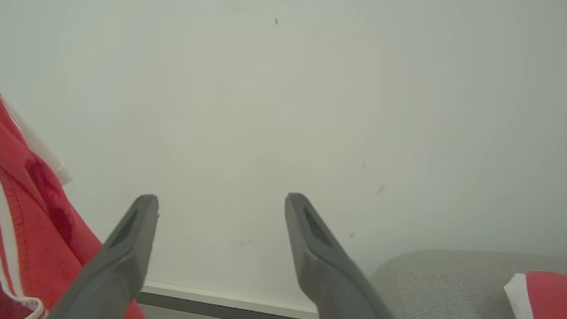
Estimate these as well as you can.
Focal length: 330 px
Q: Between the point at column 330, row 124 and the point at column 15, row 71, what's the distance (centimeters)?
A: The distance is about 57.3 centimeters.
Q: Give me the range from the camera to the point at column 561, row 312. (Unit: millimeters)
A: Its depth is about 239 millimeters.
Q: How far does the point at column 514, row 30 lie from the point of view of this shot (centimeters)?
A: Estimated at 45.2 centimeters.
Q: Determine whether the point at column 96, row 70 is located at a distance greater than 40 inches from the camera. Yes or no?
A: No.
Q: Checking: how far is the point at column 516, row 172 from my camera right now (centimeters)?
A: The depth is 50.9 centimeters.
